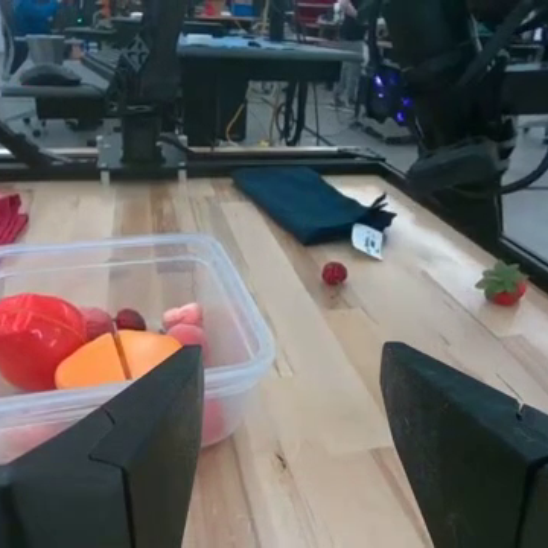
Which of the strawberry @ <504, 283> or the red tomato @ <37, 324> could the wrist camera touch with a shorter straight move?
the red tomato
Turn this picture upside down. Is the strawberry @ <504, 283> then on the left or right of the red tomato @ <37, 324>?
left
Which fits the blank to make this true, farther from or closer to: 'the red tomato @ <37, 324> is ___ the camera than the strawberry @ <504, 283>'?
closer to
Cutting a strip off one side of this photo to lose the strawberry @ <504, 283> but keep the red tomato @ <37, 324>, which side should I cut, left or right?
right
